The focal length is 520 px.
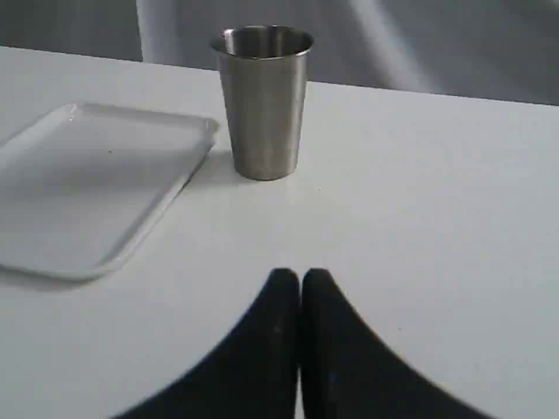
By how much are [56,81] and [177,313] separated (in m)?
0.447

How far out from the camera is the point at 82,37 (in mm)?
1375

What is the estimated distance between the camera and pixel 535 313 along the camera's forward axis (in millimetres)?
361

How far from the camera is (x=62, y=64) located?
0.717m

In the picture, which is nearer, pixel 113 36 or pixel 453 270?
pixel 453 270

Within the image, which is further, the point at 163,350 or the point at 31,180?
the point at 31,180

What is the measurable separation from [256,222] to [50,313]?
0.167 m

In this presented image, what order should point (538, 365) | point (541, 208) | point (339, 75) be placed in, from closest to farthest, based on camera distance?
point (538, 365) < point (541, 208) < point (339, 75)

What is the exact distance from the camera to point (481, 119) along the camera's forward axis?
0.624 m

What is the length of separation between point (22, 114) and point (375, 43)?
0.779 meters

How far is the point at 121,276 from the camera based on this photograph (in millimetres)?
377

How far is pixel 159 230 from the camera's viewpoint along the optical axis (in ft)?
1.389

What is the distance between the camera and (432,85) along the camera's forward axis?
3.775 feet

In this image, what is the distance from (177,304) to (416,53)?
3.086ft

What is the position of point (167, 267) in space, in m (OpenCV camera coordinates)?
(-0.082, 0.042, 0.387)

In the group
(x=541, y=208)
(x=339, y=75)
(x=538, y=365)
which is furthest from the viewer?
(x=339, y=75)

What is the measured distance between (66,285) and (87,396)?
0.097 meters

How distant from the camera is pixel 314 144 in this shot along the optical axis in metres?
0.554

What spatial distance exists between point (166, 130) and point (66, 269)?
0.229 meters

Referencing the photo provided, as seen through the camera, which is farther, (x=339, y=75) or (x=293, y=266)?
(x=339, y=75)

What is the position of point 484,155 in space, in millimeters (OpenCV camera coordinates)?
(218, -57, 547)

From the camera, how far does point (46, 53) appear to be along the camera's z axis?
0.746 metres

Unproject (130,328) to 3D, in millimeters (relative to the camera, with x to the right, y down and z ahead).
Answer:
(-95, 76, 339)
